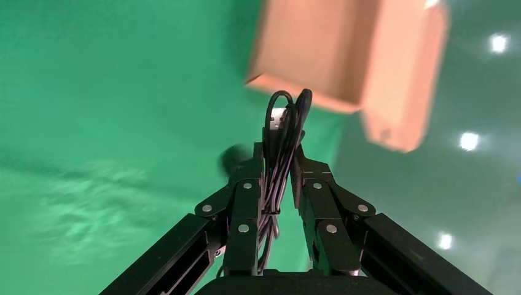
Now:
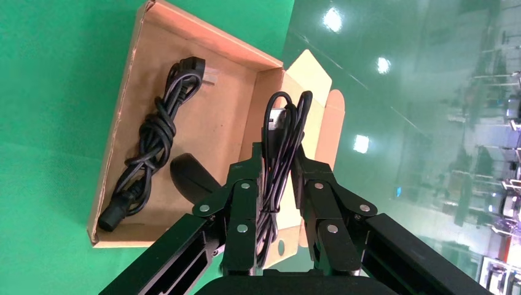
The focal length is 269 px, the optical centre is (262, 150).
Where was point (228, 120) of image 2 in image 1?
[341, 26]
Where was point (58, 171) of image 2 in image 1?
[232, 46]
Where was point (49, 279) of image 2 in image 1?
[225, 120]
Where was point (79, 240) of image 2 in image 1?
[241, 98]
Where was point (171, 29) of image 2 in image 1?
out of view
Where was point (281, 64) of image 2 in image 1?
out of view
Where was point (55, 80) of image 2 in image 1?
out of view
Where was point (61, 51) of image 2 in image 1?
out of view
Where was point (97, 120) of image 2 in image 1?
[253, 15]
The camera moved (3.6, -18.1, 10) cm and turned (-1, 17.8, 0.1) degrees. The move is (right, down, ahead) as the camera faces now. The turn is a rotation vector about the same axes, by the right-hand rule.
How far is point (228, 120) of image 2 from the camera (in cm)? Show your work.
In image 1: (341, 26)
Lens distortion: small
Corrected for the turn = (341, 26) rotated by (1, -17.8, -0.1) degrees = (255, 25)
Parallax in y = 25 - 120 = -95 px
Pixels from centre = 25 - 150 = -125 px
Depth = (focal length * move down - pixels from centre * move ahead) / parallax = (269 * (-18.1) - (-125) * 10) / (-95) = (-4868.9 - (-1250)) / (-95) = -3618.9 / (-95) = 38.1 cm
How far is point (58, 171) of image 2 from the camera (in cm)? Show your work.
In image 1: (232, 46)
Lens distortion: small
Corrected for the turn = (232, 46) rotated by (1, -17.8, -0.1) degrees = (141, 31)
Parallax in y = 31 - 171 = -140 px
Pixels from centre = 31 - 150 = -119 px
Depth = (focal length * move down - pixels from centre * move ahead) / parallax = (269 * (-18.1) - (-119) * 10) / (-140) = (-4868.9 - (-1190)) / (-140) = -3678.9 / (-140) = 26.3 cm
